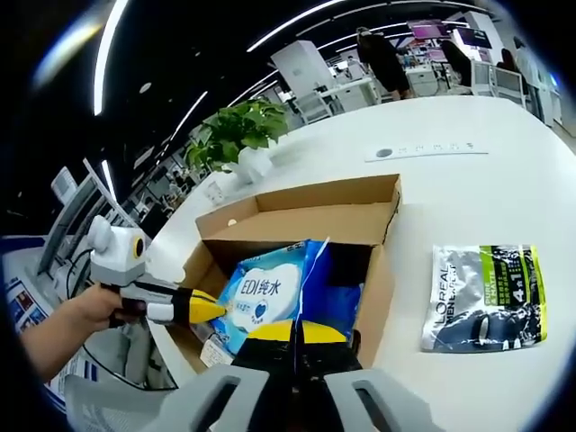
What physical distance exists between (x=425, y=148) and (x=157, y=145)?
21.927 ft

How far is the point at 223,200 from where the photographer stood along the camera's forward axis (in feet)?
2.385

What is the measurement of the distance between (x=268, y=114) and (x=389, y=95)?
2585 mm

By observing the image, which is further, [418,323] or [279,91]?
[279,91]

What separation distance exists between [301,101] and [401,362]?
344.5cm

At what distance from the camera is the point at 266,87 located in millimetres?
4543

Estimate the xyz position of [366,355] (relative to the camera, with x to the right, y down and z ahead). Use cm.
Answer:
(5.2, 9.2, 11.3)

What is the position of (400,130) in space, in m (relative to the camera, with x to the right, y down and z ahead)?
(0.294, -0.285, 0.422)

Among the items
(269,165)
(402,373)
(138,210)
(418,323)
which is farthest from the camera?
(138,210)

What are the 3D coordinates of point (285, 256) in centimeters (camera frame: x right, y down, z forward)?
(-1.0, 2.4, 17.9)

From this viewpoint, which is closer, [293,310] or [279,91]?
[293,310]

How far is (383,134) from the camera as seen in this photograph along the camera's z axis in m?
0.451

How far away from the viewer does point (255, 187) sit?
628 millimetres

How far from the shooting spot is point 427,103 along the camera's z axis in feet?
1.605

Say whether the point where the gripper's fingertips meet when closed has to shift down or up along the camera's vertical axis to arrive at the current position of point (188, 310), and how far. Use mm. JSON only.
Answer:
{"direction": "down", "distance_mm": 31}

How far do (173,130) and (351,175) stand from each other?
20.978ft

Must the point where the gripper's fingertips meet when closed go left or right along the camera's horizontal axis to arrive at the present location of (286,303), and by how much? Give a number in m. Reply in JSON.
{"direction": "left", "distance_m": 0.019}

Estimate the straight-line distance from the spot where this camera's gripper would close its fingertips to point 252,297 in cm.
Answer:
6.6

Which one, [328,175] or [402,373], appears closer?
[402,373]

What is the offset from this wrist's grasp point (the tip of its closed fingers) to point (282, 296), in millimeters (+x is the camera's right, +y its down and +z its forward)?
(-23, -3, 19)

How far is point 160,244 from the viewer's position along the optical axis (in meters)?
0.936

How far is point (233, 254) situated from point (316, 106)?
3.215 m

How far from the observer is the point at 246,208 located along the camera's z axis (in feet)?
1.280

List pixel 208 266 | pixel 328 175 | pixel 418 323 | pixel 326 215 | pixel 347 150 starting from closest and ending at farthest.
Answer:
pixel 418 323, pixel 326 215, pixel 208 266, pixel 328 175, pixel 347 150

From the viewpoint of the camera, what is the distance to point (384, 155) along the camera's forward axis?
0.374 m

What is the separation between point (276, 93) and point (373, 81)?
3.750 meters

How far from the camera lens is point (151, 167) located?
4532 millimetres
